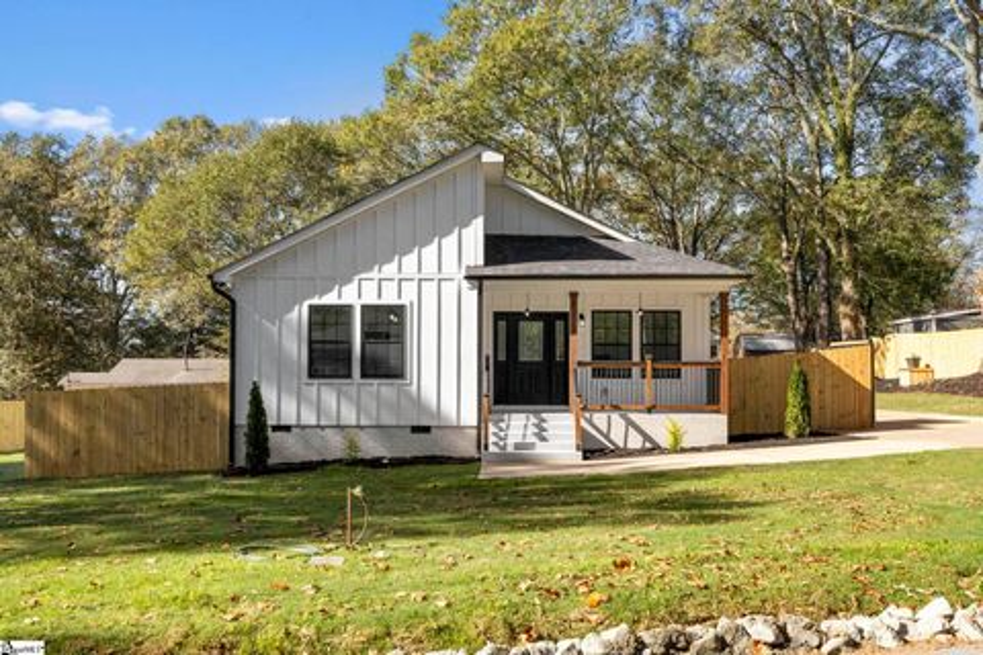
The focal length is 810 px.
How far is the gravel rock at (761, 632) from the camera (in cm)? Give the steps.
Edge pixels: (738, 623), (781, 629)
Physical span ≈ 28.2 cm
Span in pixels = √((781 - 738)² + (629 - 623)²) = 43 px
Depth = focal length × physical span / span in pixels = 810 × 28.2 / 43 = 531.2 cm
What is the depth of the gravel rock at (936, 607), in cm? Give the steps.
Edge pixels: (916, 612), (953, 609)
Physical span ≈ 25.5 cm
Span in pixels = √((953 - 916)² + (612 - 609)²) = 37 px
Depth = focal length × physical span / span in pixels = 810 × 25.5 / 37 = 558.2 cm
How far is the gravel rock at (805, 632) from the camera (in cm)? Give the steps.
Edge pixels: (786, 635), (822, 635)
Physical span ≈ 23.8 cm
Span in pixels = 822 - 786 = 36 px
Depth = focal length × physical span / span in pixels = 810 × 23.8 / 36 = 535.5 cm
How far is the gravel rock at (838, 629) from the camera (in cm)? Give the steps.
Edge pixels: (820, 625), (859, 631)
Physical span ≈ 26.3 cm
Span in pixels = √((859 - 820)² + (631 - 625)²) = 39 px
Depth = focal length × physical span / span in pixels = 810 × 26.3 / 39 = 546.2 cm
